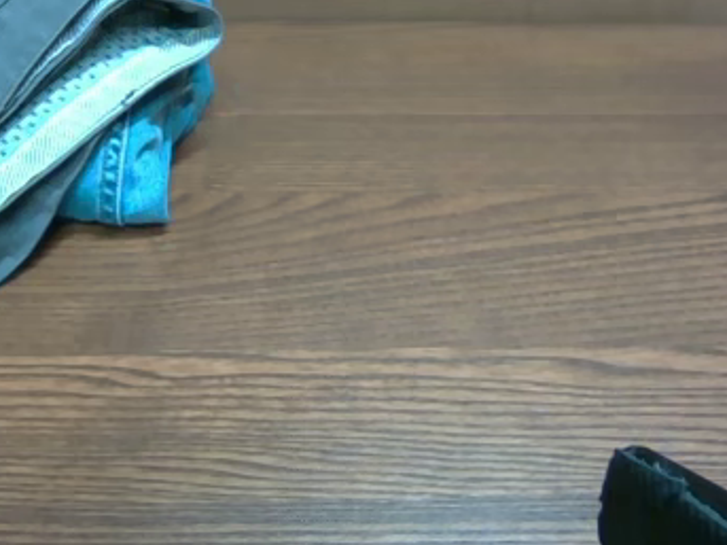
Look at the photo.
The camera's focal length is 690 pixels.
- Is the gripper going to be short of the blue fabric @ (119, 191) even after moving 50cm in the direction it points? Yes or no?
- No.
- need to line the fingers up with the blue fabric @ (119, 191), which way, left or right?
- I'm going with left.
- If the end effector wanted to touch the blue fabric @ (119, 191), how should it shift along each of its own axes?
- It's 8.3cm to the left, 6.8cm down and 25.9cm forward.
